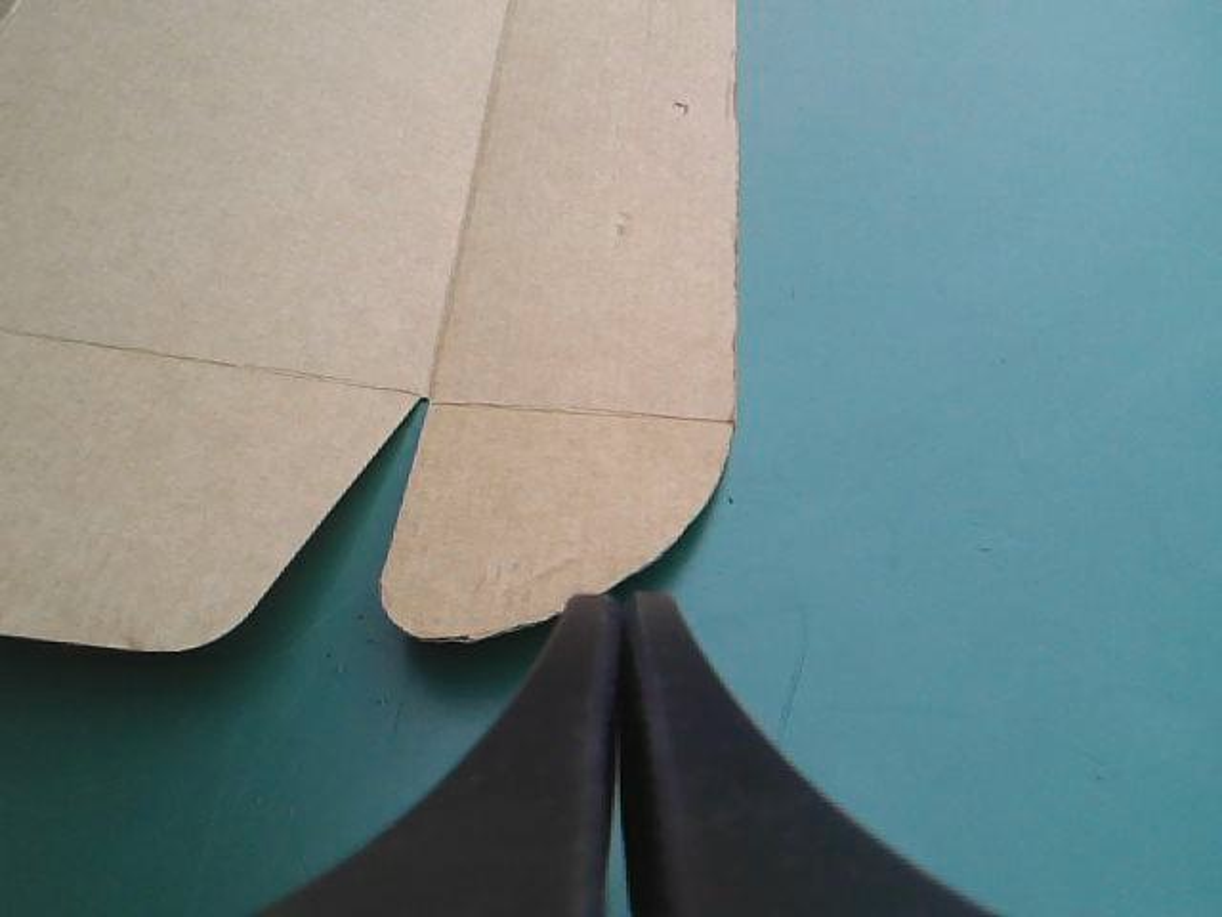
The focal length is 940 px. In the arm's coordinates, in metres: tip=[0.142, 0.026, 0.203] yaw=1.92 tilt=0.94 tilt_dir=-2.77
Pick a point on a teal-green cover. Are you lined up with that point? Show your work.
Teal-green cover: pixel (957, 381)
Going straight down, the gripper lands at: (621, 833)
Error right in the picture: about 0.101 m
Error up in the picture: about 0.127 m
Picture right, in the arm's axes = (cos(yaw), sin(yaw)) = (cos(1.92), sin(1.92)) = (-0.342, 0.940)
Picture up, in the arm's axes = (-sin(yaw), cos(yaw)) = (-0.940, -0.342)
Move = error right * picture right + error up * picture up = 0.101 * (-0.342, 0.940) + 0.127 * (-0.940, -0.342) = (-0.154, 0.052) m
Target = tip + move = (0.142, 0.026) + (-0.154, 0.052) = (-0.012, 0.078) m
Distance to move = sqrt((-0.154)^2 + 0.052^2) = 0.163 m
Lined up (within 0.02 m)? 0.163 >= 0.02, so no
